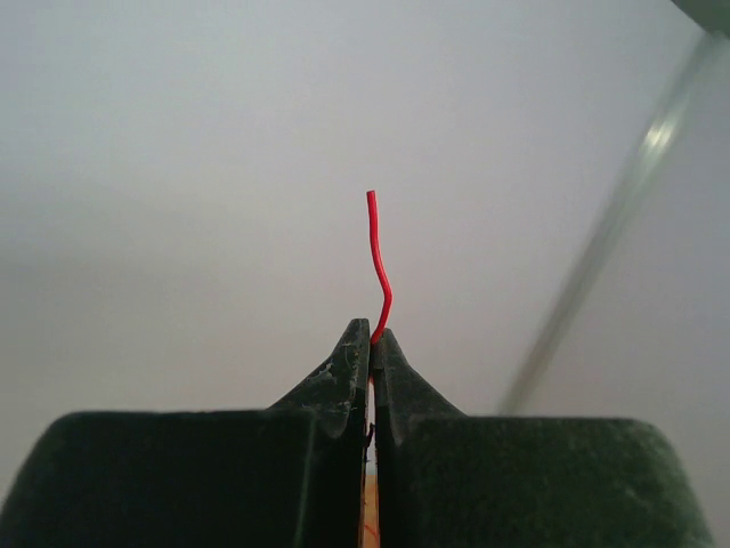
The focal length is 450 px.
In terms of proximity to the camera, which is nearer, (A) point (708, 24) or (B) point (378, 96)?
(B) point (378, 96)

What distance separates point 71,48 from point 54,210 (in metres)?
0.15

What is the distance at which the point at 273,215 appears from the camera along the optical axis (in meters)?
0.55

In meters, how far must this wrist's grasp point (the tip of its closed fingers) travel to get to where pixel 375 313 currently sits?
0.56

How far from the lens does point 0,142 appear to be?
15.42 inches

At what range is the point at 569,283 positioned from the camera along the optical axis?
0.94 m

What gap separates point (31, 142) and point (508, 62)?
0.57m

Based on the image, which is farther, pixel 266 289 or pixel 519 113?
pixel 519 113

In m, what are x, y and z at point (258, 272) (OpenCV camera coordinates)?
(-0.146, -0.008, 0.573)

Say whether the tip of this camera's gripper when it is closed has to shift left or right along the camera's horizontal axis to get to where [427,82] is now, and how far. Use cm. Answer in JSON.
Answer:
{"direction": "right", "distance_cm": 7.2}

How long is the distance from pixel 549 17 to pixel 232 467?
0.74m

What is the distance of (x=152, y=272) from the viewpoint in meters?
0.51

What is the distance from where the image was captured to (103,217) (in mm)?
457

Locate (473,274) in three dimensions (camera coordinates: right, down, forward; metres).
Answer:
(0.180, -0.006, 0.788)

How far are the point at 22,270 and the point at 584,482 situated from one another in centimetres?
54.7

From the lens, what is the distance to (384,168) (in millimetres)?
597

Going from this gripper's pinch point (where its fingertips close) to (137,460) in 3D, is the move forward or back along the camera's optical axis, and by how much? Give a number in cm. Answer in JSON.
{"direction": "back", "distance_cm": 11.7}

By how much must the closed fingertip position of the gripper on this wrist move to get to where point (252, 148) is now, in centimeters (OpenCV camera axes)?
(-13.4, -16.4, 35.3)

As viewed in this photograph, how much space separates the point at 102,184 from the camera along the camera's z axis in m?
0.45

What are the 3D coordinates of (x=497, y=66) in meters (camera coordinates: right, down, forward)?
(0.174, -0.291, 0.610)

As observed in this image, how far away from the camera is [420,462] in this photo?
0.114 ft

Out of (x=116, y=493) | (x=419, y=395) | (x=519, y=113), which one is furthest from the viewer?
(x=519, y=113)

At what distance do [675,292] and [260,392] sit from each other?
29.02 inches

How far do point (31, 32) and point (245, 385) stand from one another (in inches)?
18.31

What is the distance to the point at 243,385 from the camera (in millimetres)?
643

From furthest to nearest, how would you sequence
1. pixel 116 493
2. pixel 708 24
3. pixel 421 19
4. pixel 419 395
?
pixel 708 24 > pixel 421 19 > pixel 419 395 > pixel 116 493

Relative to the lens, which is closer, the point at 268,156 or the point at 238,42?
the point at 238,42
